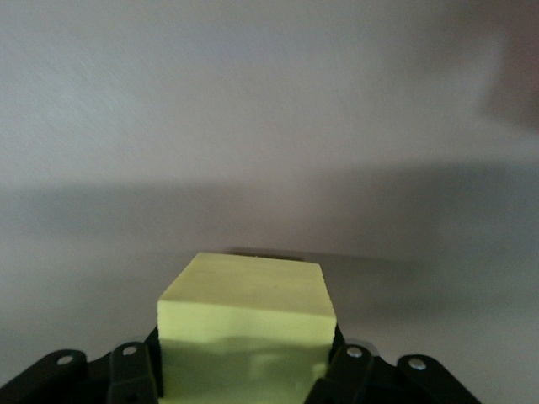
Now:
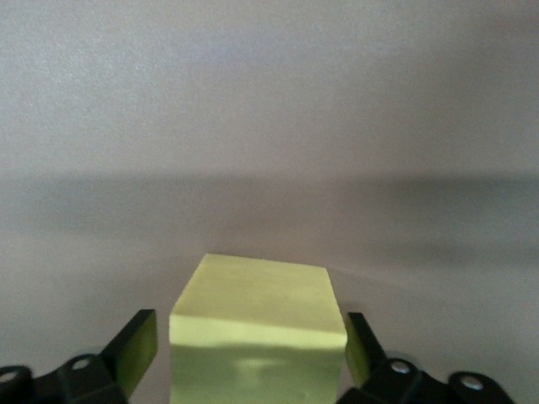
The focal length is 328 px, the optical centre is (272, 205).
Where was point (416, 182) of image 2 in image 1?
[416, 268]
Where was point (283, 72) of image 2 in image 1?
[308, 193]
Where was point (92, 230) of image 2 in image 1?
[150, 321]
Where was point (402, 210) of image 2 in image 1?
[407, 291]
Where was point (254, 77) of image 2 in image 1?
[285, 197]
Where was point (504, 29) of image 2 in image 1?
[476, 153]
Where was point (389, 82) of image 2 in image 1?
[391, 195]
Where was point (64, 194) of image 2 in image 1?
[126, 293]
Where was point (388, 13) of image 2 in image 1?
[388, 145]
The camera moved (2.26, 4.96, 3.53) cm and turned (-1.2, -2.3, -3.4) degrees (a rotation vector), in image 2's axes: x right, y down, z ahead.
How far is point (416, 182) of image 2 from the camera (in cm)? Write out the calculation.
Match in image 1: (416, 268)
Lens distortion: small
Without the rotation = (416, 268) rotated by (1.2, 2.3, 3.4) degrees = (427, 271)
Shift in y = 271 - 182 = 89 px
Pixels from centre = 271 - 205 = 66 px
Depth = (focal length * move down - pixels from centre * move ahead) / shift = (328 * 4.96 - 66 * 3.53) / 89 = (1626.88 - 232.98) / 89 = 1393.9 / 89 = 15.7 cm
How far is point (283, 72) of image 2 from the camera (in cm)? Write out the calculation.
Match in image 1: (308, 193)
Lens distortion: small
Without the rotation = (308, 193) rotated by (1.2, 2.3, 3.4) degrees = (322, 189)
Shift in y = 189 - 72 = 117 px
Pixels from centre = 189 - 205 = -16 px
Depth = (focal length * move down - pixels from centre * move ahead) / shift = (328 * 4.96 - (-16) * 3.53) / 117 = (1626.88 - (-56.48)) / 117 = 1683.36 / 117 = 14.4 cm
